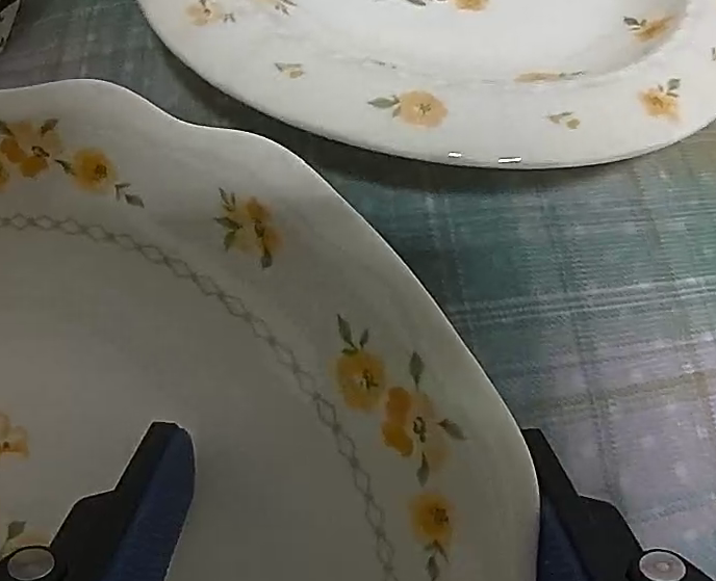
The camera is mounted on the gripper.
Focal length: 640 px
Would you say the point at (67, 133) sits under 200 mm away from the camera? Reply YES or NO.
YES
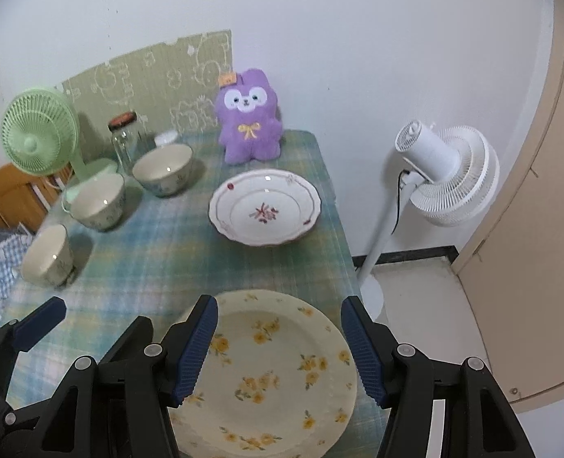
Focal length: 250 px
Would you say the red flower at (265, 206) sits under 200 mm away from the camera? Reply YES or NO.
NO
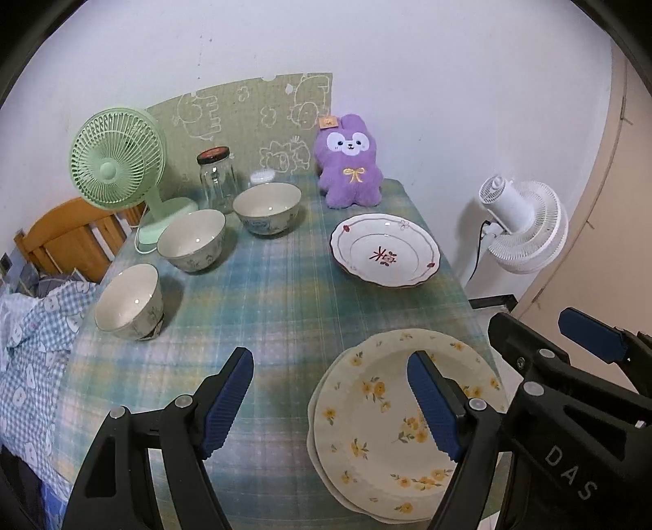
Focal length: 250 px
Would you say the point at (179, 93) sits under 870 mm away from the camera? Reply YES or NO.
YES
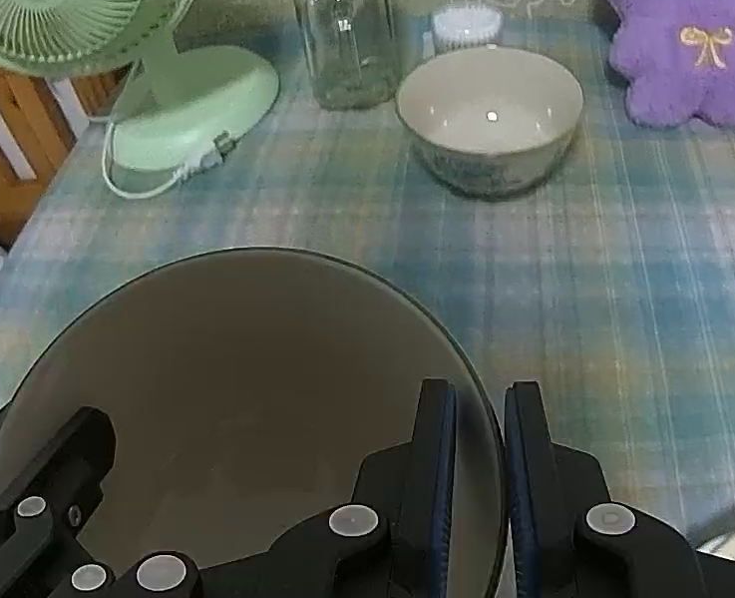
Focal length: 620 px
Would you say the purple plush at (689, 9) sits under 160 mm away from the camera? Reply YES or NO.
NO
